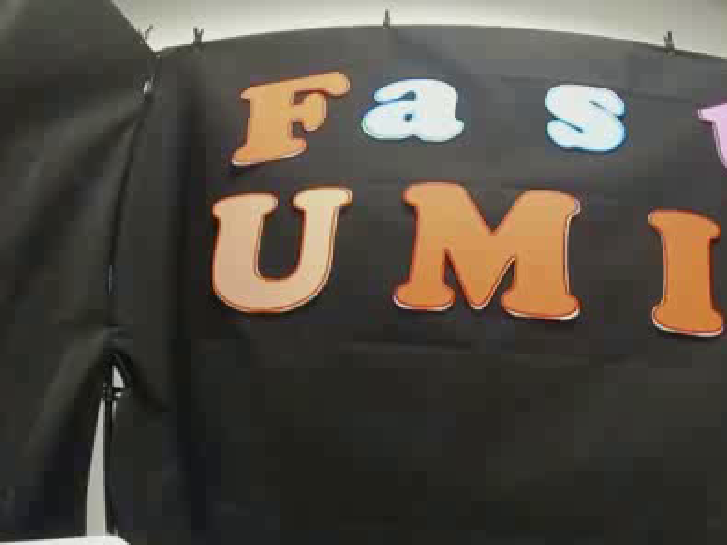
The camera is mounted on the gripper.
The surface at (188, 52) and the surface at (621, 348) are 1.5 m apart.
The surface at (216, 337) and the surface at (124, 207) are 0.5 m apart.
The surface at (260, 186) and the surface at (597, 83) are 0.9 m apart.
